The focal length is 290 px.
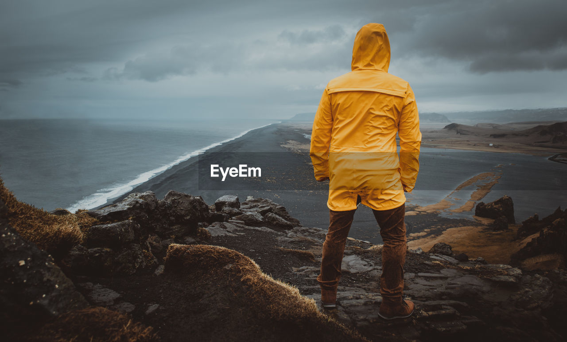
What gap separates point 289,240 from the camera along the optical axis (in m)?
7.36

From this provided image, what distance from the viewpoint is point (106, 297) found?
288 centimetres

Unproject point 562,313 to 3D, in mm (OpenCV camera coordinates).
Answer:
(3209, 1636, 3301)

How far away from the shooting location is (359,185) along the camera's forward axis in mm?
2695

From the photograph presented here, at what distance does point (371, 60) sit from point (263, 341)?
278cm

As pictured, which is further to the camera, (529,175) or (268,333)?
(529,175)

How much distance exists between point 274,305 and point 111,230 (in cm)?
254

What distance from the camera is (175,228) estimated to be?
5711mm

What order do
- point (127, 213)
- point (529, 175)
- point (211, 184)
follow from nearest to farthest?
point (127, 213), point (211, 184), point (529, 175)

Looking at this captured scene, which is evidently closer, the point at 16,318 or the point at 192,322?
the point at 16,318

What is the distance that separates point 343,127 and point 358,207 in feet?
50.7

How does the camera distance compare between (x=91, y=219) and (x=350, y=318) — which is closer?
(x=350, y=318)

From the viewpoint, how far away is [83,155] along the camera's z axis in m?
52.1

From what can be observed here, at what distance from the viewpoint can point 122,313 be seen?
257 cm

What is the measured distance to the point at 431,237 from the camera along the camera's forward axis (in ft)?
40.3

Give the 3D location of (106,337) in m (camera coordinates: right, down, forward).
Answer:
(-1.32, 1.24, 2.13)

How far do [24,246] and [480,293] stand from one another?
4887 millimetres

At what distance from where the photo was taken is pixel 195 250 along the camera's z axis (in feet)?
12.1

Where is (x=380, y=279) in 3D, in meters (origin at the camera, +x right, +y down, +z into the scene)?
(0.98, 1.09, 2.89)

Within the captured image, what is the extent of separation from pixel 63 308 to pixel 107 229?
179cm

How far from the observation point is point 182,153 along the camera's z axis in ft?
164

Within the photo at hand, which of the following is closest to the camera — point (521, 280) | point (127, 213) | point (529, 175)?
point (521, 280)

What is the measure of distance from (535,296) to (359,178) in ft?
9.68
